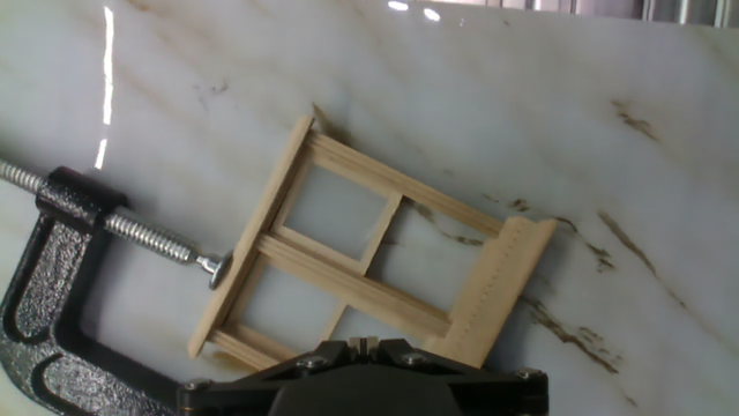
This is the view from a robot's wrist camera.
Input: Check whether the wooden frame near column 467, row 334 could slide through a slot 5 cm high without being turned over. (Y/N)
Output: Y.
